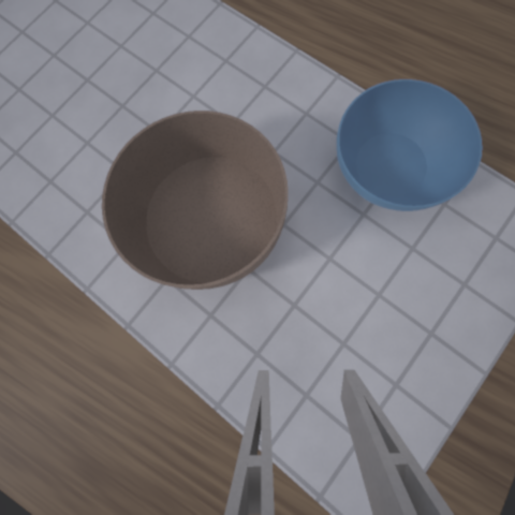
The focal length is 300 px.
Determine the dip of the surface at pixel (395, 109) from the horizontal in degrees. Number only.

52

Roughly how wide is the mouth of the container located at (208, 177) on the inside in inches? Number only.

3.9

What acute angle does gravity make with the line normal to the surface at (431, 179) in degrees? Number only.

39

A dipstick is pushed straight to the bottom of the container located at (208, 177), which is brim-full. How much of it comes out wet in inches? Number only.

1.6

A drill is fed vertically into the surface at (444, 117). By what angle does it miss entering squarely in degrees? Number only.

65

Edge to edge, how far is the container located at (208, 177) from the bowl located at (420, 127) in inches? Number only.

1.4

